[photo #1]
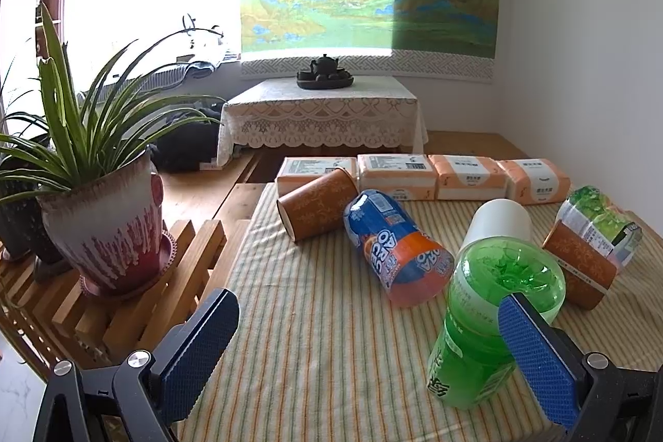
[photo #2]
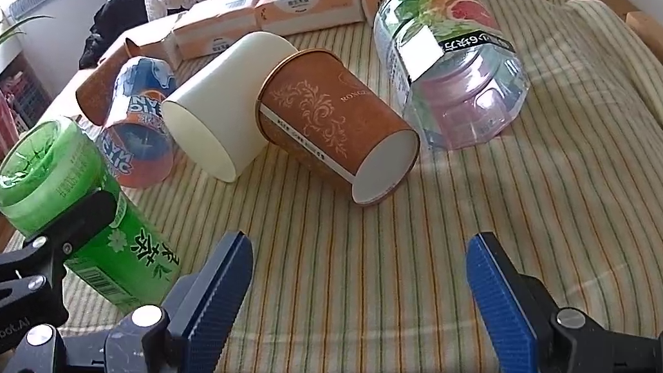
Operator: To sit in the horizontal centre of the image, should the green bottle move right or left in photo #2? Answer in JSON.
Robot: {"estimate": "right"}
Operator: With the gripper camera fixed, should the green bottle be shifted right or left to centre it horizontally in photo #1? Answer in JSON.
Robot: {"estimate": "left"}
